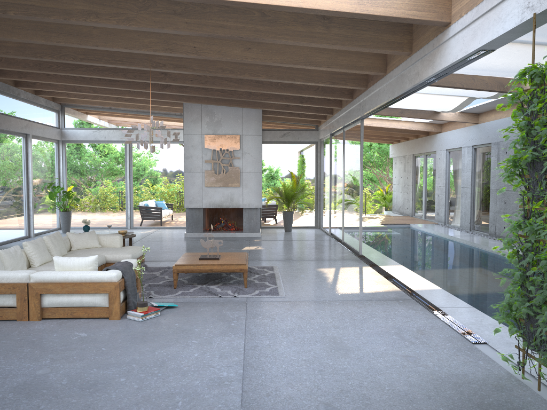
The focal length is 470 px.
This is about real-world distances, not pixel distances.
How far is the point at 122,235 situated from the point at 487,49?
6823mm

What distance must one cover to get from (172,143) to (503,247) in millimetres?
11992

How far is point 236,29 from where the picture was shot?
585cm

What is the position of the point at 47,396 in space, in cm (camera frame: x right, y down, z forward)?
(-161, 137, 339)

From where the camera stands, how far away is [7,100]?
11.2 metres

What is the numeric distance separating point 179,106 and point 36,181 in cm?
439

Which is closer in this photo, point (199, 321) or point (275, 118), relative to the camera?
point (199, 321)

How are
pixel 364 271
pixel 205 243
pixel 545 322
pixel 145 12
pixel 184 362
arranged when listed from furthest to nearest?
1. pixel 364 271
2. pixel 205 243
3. pixel 145 12
4. pixel 184 362
5. pixel 545 322

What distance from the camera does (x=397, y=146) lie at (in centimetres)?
2069

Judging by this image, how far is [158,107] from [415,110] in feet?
24.1

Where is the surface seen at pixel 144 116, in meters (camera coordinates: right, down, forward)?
(-3.90, -2.67, 14.33)

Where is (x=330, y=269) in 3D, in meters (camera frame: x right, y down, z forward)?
(0.97, 1.11, 8.07)

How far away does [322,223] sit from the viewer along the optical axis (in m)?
14.1

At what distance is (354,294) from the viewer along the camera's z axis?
637 cm

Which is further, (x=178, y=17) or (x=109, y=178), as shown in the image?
(x=109, y=178)

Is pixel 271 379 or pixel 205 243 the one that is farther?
pixel 205 243

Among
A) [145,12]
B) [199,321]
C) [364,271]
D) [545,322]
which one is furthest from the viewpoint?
[364,271]

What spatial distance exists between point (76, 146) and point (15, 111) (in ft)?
9.05

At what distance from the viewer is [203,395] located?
3.40m

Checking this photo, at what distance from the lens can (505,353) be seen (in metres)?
4.24

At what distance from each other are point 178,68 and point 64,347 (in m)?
5.28

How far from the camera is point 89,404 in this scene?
3263 mm

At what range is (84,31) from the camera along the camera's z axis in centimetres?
691
